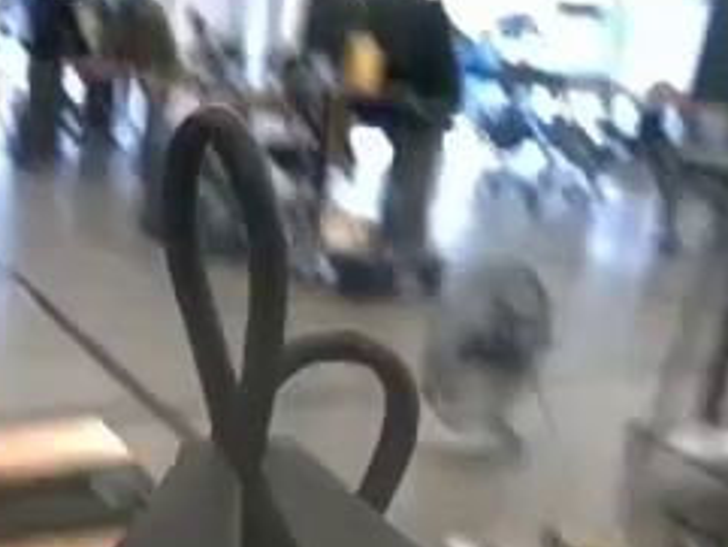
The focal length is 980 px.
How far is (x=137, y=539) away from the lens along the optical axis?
7.6 cm

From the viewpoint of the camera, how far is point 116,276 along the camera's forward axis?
14.911ft

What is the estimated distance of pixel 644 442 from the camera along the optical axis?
3.350 meters

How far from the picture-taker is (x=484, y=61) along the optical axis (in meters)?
5.353

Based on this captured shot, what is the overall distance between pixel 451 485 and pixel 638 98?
313.0 centimetres

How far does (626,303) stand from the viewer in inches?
204.94

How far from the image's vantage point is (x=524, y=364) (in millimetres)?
3277

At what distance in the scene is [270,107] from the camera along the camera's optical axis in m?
5.040

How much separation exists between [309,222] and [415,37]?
0.984 m

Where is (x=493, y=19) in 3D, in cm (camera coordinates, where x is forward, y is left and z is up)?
(532.6, -62.0, 128.9)

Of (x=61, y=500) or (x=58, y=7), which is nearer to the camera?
(x=61, y=500)

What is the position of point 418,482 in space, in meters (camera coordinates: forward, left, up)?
(2.918, -0.143, -0.605)

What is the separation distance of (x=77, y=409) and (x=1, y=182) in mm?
3051

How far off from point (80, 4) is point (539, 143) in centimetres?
257.2

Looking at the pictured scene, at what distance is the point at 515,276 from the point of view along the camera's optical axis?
10.663 ft

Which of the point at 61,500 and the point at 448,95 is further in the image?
the point at 448,95

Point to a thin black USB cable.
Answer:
[234,282]

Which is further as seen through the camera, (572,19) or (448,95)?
(572,19)
